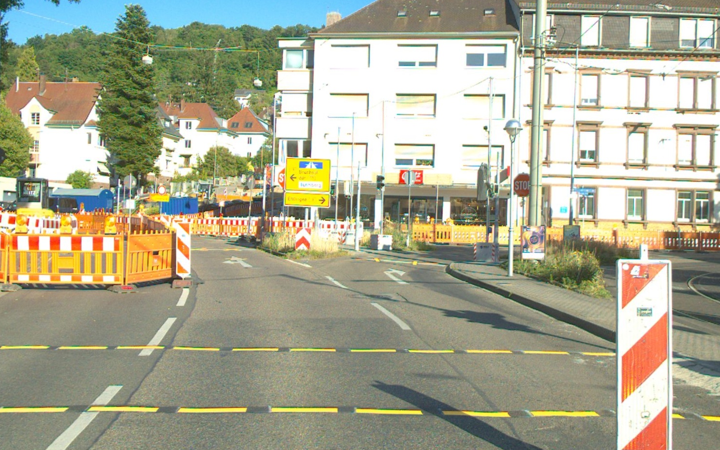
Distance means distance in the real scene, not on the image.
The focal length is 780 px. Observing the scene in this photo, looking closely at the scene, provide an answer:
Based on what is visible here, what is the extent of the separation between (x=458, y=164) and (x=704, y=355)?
40.2 m

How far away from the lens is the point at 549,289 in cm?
1620

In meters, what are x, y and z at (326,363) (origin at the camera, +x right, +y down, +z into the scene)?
(-0.34, 1.36, 8.08)

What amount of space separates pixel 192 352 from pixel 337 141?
41473mm

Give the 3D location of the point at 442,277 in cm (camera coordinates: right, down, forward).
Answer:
(215, 130, 2040)

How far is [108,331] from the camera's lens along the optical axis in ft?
32.7

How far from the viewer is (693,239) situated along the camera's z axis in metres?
42.0

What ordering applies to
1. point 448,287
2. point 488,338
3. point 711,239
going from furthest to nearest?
1. point 711,239
2. point 448,287
3. point 488,338

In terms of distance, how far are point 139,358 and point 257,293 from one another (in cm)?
676

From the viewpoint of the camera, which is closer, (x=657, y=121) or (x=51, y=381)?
(x=51, y=381)

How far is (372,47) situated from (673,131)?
1912 cm

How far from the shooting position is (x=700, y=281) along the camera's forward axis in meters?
22.3

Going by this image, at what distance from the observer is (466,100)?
160 feet

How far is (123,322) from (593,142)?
42.0m

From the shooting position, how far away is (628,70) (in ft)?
158

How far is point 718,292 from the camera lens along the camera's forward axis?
1889 cm

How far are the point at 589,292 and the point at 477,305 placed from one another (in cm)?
310

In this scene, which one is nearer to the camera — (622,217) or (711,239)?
(711,239)

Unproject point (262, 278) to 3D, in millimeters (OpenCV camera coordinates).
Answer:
(-2295, 1211, 18321)

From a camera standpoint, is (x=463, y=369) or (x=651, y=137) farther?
(x=651, y=137)

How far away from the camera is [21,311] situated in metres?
11.9

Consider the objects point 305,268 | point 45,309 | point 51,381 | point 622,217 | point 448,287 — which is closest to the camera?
point 51,381

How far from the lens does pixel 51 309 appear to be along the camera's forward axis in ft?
39.5
